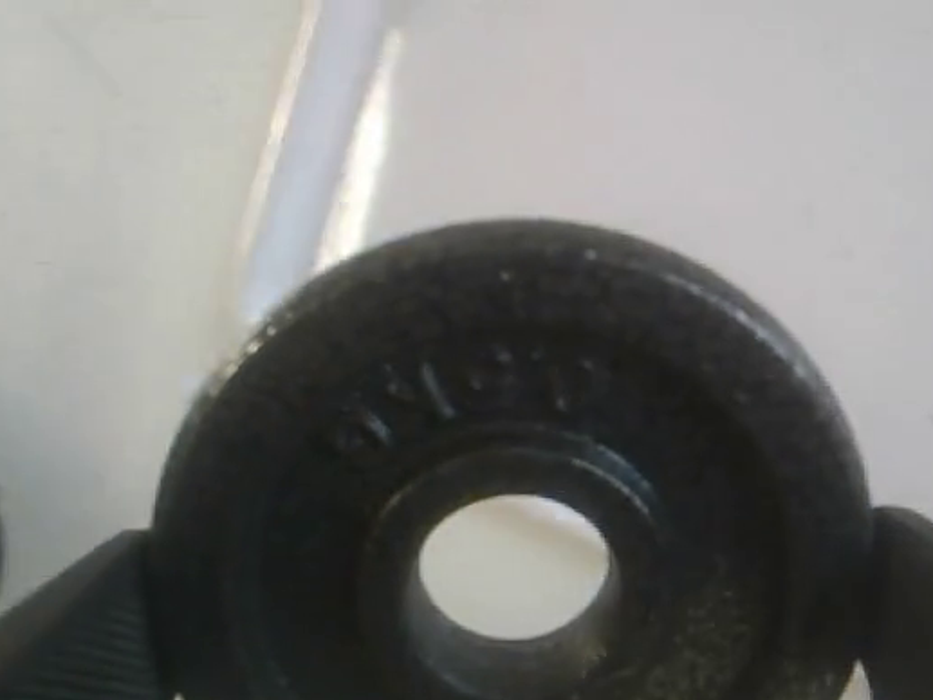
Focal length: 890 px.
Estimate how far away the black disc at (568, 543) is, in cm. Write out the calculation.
True size ≈ 7.7 cm
Opposite edges: (156, 543), (867, 543)
Size in pixels = 867 − 156 = 711 px
Depth = focal length × true size / size in pixels = 890 × 7.7 / 711 = 9.6 cm
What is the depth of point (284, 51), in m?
0.295
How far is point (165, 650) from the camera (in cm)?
9.9
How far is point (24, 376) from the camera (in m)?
0.320
